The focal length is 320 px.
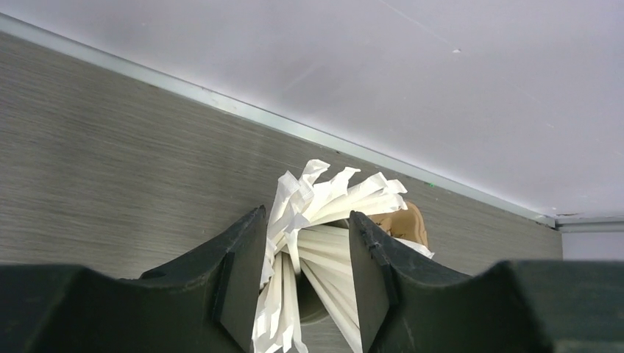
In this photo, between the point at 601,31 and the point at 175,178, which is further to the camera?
the point at 175,178

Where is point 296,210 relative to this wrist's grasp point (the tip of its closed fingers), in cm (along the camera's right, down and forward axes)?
(-0.8, 0.3, 6.1)

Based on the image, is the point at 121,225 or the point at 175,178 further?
the point at 175,178

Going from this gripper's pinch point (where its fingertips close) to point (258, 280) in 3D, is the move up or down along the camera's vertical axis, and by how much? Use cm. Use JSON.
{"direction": "down", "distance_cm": 2.2}

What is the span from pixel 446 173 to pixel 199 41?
476mm

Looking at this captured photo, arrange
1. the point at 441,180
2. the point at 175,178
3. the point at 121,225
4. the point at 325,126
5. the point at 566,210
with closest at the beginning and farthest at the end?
1. the point at 121,225
2. the point at 175,178
3. the point at 325,126
4. the point at 441,180
5. the point at 566,210

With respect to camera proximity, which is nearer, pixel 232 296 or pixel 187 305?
pixel 187 305

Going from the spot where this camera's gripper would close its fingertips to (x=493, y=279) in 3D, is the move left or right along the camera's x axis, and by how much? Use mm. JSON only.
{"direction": "right", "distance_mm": 24}

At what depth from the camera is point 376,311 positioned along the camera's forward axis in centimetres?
8.5

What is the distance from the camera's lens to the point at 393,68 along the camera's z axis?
342 millimetres

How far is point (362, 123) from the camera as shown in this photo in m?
0.469

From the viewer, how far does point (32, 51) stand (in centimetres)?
33.4

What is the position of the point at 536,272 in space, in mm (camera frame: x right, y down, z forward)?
(24, 10, 34)

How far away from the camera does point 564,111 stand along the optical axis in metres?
0.364

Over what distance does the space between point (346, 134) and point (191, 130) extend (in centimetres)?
23.4

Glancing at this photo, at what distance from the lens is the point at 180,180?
381mm

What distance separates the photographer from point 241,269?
95 mm

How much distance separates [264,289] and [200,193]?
22.5cm

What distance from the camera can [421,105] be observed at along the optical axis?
39.8 cm

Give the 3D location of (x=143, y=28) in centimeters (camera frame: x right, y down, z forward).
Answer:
(-18.0, -16.1, 33.6)

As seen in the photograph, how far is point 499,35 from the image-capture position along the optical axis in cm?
27.6

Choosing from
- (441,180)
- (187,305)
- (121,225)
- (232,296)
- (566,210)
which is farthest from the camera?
(566,210)

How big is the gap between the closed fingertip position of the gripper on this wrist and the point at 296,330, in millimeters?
100

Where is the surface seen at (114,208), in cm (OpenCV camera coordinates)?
(-21.5, 3.3, 34.3)

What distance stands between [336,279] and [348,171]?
95 mm

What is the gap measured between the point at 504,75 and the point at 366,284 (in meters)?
0.319

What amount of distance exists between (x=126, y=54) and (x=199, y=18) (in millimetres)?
128
